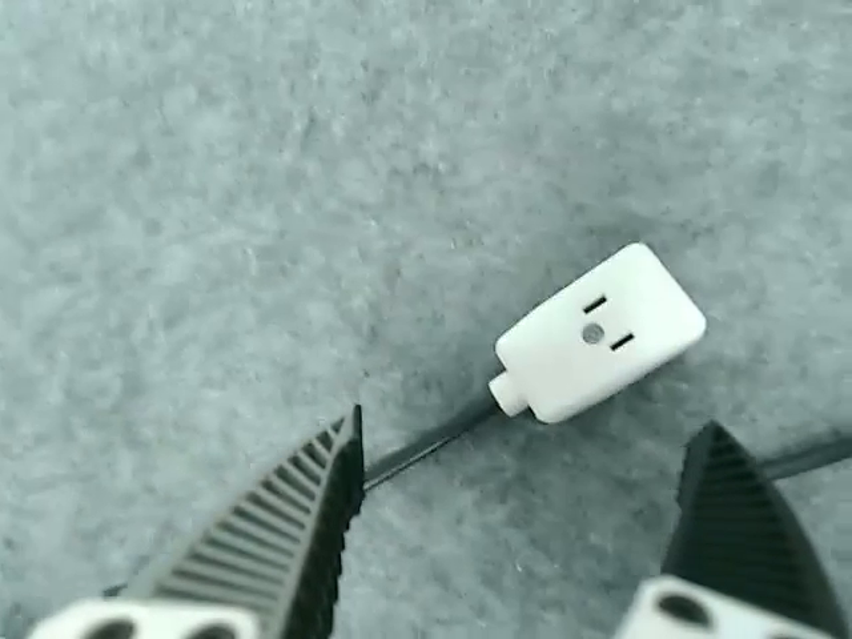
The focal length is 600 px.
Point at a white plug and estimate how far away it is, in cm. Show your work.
Position in the image: (626, 318)
Edge pixels: (498, 403), (677, 283)
Size in pixels = √((677 − 498)² + (403 − 283)²) = 216 px
Physical size ≈ 5.8 cm
Distance from the camera = focal length × physical size / size in pixels = 600 × 5.8 / 216 = 16.1 cm
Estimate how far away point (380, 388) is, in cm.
19.2
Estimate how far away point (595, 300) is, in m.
0.162
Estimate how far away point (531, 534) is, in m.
0.171
